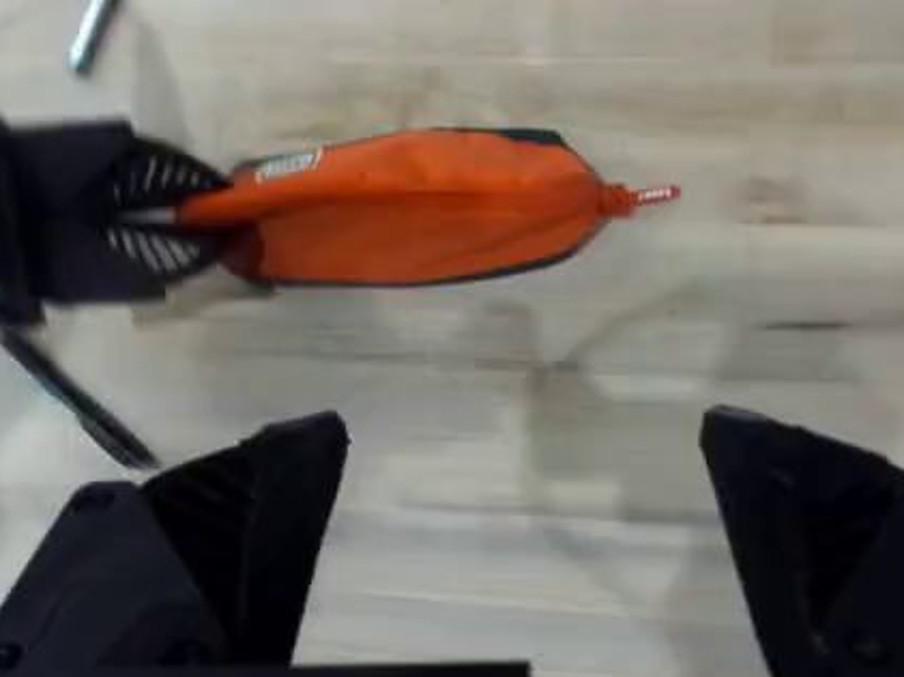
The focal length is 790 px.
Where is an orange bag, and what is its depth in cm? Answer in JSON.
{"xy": [430, 205], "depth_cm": 39.2}
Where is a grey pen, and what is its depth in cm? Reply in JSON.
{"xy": [82, 46], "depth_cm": 49.2}
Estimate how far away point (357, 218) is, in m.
0.405
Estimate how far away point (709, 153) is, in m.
0.463
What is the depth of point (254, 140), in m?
0.490
